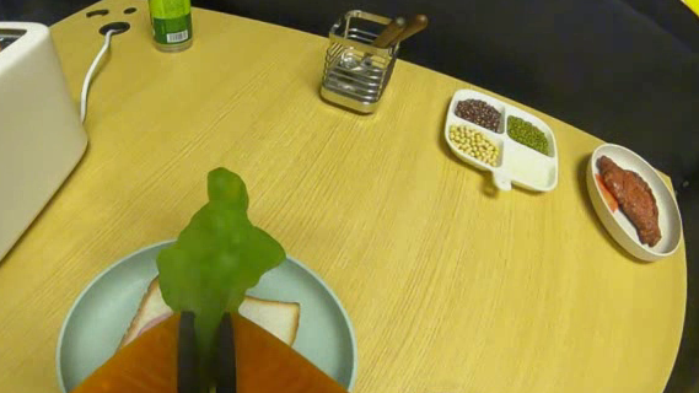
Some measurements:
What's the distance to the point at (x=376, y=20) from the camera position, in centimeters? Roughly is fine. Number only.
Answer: 46
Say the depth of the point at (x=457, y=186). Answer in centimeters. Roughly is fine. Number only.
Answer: 43
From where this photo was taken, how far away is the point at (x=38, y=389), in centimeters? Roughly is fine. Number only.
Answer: 20
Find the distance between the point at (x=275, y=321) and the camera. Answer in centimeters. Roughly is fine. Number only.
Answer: 27
